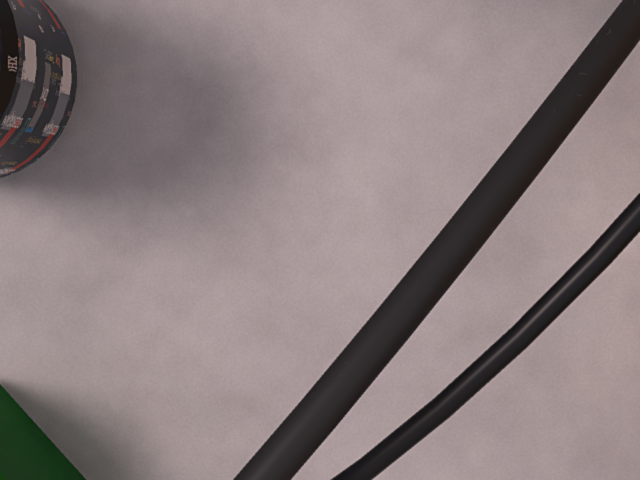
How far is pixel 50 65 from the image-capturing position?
414 millimetres

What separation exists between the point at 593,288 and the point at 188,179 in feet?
0.567

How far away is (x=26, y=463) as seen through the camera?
0.432 metres

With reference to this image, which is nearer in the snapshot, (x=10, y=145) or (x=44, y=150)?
(x=10, y=145)

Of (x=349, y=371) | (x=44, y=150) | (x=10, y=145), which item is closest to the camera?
(x=349, y=371)

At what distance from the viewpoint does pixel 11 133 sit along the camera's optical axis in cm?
39.4

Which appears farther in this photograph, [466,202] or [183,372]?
[183,372]

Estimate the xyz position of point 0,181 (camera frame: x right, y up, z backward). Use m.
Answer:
(-0.131, 0.024, -0.468)

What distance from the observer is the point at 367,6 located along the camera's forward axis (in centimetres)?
46.4

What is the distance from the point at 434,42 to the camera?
46.5 centimetres

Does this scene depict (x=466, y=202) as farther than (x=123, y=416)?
No

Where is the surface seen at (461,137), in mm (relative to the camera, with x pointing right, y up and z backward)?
(58, 42, -467)

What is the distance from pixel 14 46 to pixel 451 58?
0.181m

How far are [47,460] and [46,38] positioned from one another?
0.165 m

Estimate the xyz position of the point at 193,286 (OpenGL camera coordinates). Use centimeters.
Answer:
(-5.2, -1.9, -47.0)

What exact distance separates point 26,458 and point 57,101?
0.449ft

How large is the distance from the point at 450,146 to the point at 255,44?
90 millimetres

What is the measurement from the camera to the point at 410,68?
46.5 centimetres

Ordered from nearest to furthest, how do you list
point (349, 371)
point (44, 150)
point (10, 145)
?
1. point (349, 371)
2. point (10, 145)
3. point (44, 150)

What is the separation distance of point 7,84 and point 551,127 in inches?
7.11

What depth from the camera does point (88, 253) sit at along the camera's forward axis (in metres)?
0.469

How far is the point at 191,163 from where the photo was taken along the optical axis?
467 mm

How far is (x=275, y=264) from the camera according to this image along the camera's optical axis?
1.539 ft
